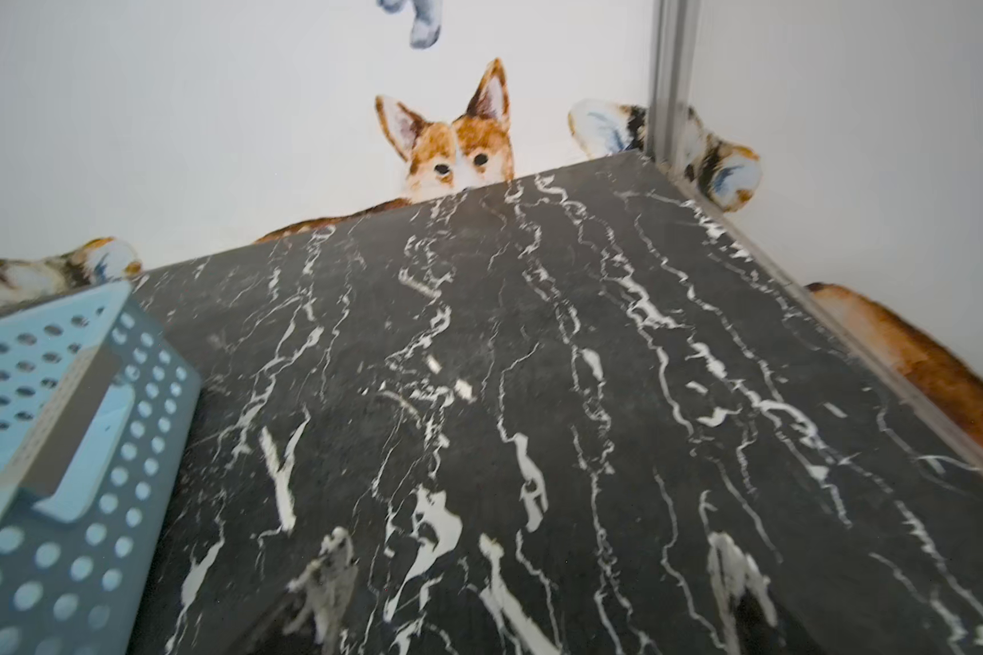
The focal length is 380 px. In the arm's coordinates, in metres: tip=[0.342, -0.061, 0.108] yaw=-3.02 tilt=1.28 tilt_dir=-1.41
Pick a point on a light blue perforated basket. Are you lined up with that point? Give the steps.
Light blue perforated basket: pixel (97, 385)
Spot straight below the gripper: (566, 644)
Gap right in the picture ≈ -0.221 m
Gap up in the picture ≈ 0.086 m
Picture right, in the arm's axes = (cos(yaw), sin(yaw)) = (cos(-3.02), sin(-3.02)) = (-0.993, -0.121)
Picture up, in the arm's axes = (-sin(yaw), cos(yaw)) = (0.121, -0.993)
Move = gap right × picture right + gap up × picture up = -0.221 × (-0.993, -0.121) + 0.086 × (0.121, -0.993) = (0.230, -0.059) m
New position = tip + move = (0.342, -0.061) + (0.230, -0.059) = (0.572, -0.120) m
Length of the move = √(0.230² + (-0.059)²) = 0.237 m
Lined up (within 0.02 m)? 0.237 ≥ 0.02, so no
